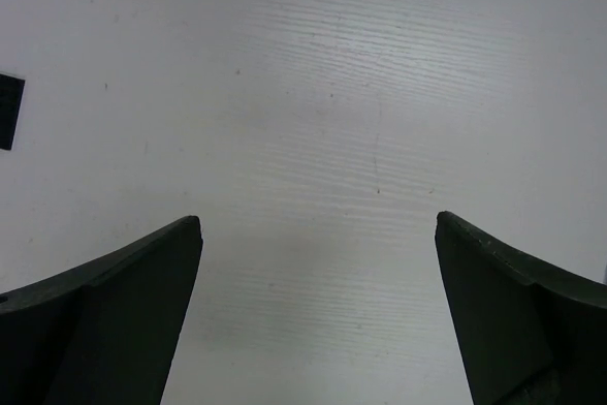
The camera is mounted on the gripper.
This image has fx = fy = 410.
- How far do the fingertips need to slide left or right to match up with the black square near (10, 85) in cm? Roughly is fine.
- Roughly 20 cm to the left.
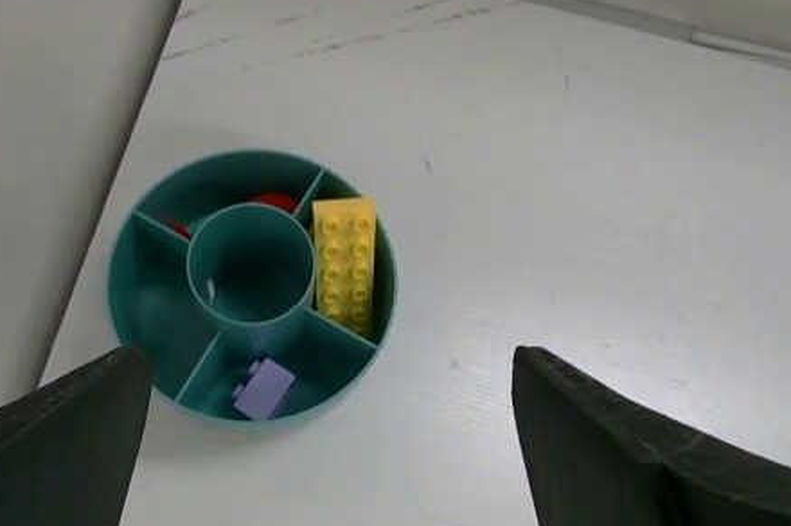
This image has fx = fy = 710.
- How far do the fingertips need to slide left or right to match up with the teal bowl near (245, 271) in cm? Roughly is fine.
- Roughly 6 cm to the left.
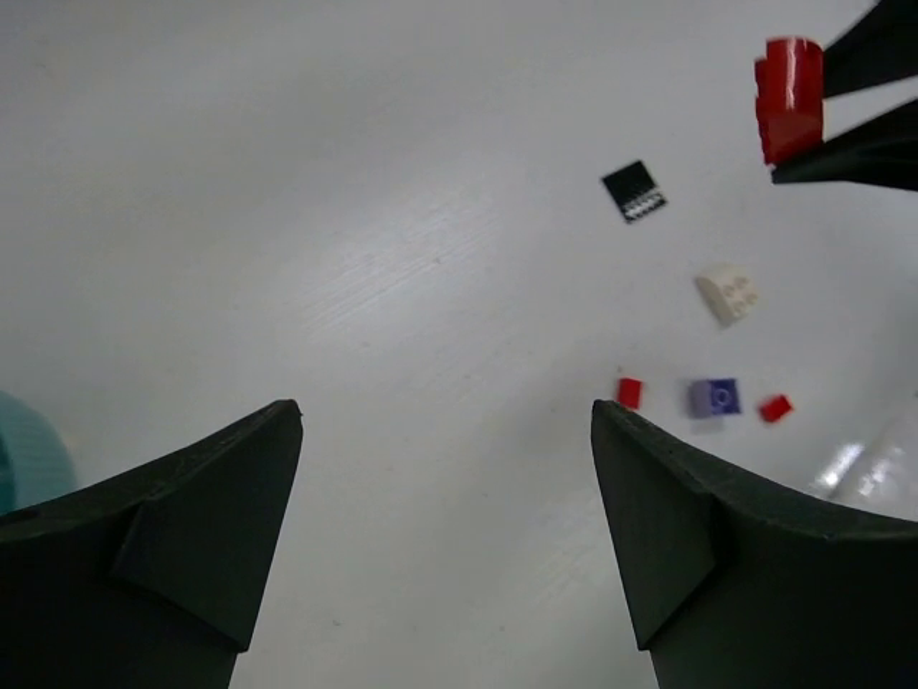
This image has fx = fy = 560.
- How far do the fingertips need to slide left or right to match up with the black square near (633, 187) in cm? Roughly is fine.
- Roughly 16 cm to the right.
